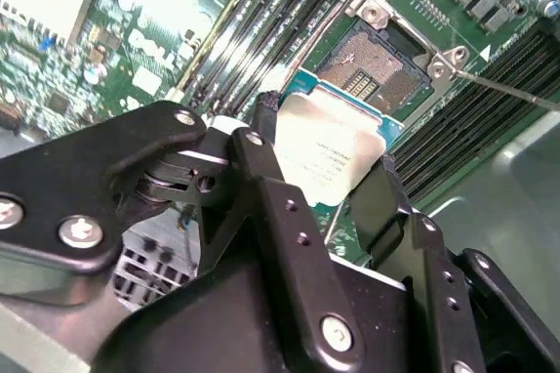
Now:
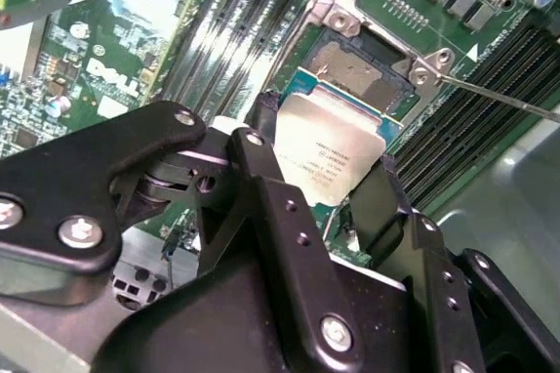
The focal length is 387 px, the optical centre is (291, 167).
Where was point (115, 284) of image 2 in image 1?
[124, 253]
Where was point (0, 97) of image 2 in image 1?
[39, 60]
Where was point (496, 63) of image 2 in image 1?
[506, 63]
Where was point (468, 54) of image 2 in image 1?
[481, 53]
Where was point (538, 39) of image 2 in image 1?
[543, 45]
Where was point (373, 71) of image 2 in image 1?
[395, 62]
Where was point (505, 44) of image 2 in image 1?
[515, 47]
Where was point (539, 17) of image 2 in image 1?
[546, 24]
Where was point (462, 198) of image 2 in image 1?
[463, 186]
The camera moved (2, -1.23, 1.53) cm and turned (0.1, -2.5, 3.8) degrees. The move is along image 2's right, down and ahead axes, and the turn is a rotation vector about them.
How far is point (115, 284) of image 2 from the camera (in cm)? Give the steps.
Match in image 1: (124, 253)
Lens distortion: small
With the camera's turn undone = (124, 253) rotated by (-0.1, 2.5, -3.8) degrees = (150, 262)
Shift in x = 150 − 115 = 35 px
Pixels from centre = 150 − 291 = -141 px
Depth = (focal length × move right − pixels from centre × move ahead) / shift = (387 × 2 − (-141) × 1.53) / 35 = (774 − (-215.73)) / 35 = 989.73 / 35 = 28.3 cm
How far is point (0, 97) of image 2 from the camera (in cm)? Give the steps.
Match in image 1: (39, 60)
Lens distortion: small
With the camera's turn undone = (39, 60) rotated by (-0.1, 2.5, -3.8) degrees = (56, 80)
Shift in x = 56 − 0 = 56 px
Pixels from centre = 56 − 291 = -235 px
Depth = (focal length × move right − pixels from centre × move ahead) / shift = (387 × 2 − (-235) × 1.53) / 56 = (774 − (-359.55)) / 56 = 1133.55 / 56 = 20.2 cm
